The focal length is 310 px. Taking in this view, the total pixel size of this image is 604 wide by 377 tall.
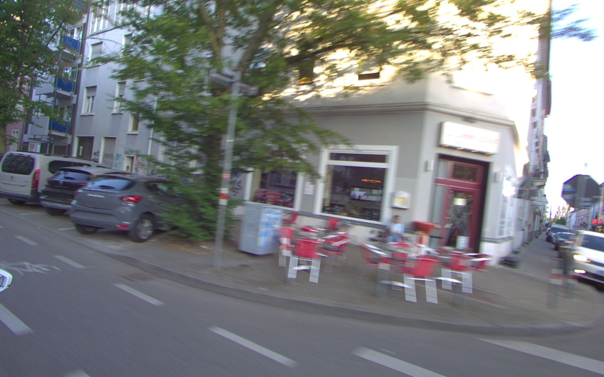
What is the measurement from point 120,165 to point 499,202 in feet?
63.6

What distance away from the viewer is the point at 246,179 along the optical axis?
1329 centimetres

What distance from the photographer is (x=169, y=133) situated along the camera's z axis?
615 cm

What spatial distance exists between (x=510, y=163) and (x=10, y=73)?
23.4 meters

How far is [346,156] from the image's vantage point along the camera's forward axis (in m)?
13.0

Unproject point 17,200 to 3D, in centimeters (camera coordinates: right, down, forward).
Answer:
(-913, 11, 992)

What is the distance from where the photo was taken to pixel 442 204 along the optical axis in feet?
32.9

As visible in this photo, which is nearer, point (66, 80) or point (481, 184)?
point (481, 184)

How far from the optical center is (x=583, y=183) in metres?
8.35

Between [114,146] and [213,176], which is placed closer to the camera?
[213,176]

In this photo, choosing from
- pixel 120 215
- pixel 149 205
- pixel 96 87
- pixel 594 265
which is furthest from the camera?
pixel 96 87

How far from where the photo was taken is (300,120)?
25.6 feet

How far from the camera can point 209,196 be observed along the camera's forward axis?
7.26 m

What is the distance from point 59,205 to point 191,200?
4.56 metres

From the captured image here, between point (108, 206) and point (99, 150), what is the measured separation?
16.1 metres

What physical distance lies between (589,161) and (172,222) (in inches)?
406

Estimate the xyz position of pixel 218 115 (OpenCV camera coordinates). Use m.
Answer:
(-1.70, -1.58, 6.23)

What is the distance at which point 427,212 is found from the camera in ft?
31.7

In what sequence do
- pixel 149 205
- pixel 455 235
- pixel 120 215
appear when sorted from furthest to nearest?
pixel 455 235 → pixel 149 205 → pixel 120 215

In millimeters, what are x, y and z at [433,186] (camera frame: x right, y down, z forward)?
(4048, -328, 9653)

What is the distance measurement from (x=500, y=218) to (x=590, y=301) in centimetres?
350

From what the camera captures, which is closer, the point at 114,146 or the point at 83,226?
the point at 83,226

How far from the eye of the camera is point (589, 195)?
8.26 meters
